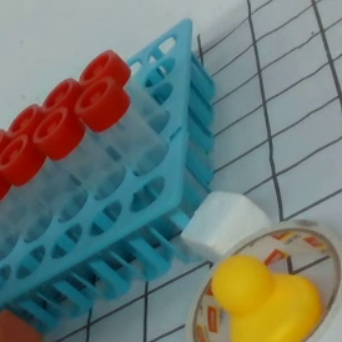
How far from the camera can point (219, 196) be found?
15.07 inches

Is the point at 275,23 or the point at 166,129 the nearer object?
the point at 166,129

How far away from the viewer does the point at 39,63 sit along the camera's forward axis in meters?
0.593

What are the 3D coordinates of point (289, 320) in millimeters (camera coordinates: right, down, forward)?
(48, 61, 314)

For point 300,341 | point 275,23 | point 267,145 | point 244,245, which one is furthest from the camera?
point 275,23

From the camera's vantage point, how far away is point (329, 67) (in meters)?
0.443

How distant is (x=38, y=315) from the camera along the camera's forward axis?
0.429 metres

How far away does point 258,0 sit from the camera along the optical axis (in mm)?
546

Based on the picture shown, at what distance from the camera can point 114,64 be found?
1.272 feet

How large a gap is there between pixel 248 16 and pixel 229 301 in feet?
0.896

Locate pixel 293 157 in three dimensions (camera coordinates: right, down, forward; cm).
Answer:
(6.4, -0.6, 41.0)

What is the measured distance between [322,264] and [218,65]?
0.705 ft

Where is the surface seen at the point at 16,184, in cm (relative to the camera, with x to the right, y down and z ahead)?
(-8.2, 0.7, 39.7)

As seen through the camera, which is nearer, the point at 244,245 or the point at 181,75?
the point at 244,245

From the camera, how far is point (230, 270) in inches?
12.78

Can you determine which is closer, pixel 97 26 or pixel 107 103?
pixel 107 103

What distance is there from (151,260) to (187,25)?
0.526 ft

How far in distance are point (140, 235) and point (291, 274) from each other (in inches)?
3.18

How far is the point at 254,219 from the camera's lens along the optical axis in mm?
374

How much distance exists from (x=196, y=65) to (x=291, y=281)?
0.204 meters

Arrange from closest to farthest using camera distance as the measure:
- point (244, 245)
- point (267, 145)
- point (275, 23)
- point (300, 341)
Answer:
point (300, 341) < point (244, 245) < point (267, 145) < point (275, 23)

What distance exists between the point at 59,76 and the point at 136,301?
24.9 cm

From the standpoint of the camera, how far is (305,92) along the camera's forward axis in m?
0.443
